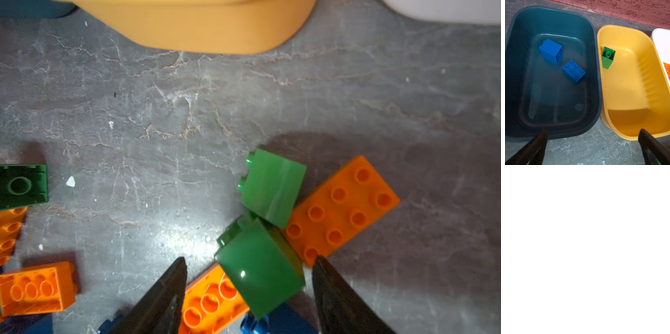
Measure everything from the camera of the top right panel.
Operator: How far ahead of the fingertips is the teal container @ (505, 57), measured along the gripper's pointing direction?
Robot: Roughly 9.2 centimetres ahead of the tips.
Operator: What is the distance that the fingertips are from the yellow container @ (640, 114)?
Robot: Approximately 19.5 centimetres.
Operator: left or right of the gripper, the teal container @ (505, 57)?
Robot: Easy: left.
